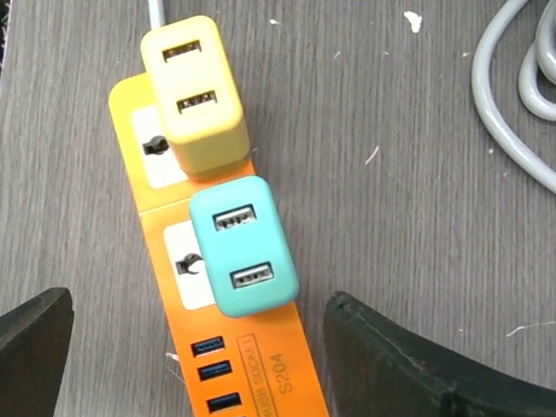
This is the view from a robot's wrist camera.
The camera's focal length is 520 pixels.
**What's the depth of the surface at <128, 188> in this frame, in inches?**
around 9.1 inches

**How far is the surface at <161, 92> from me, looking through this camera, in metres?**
around 0.161 metres

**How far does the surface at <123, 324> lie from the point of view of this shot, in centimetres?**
around 22.3 centimetres

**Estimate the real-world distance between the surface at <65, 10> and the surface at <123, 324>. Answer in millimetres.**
around 152 millimetres

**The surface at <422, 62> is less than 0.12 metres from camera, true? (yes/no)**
no

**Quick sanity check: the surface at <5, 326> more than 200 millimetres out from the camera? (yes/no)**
no

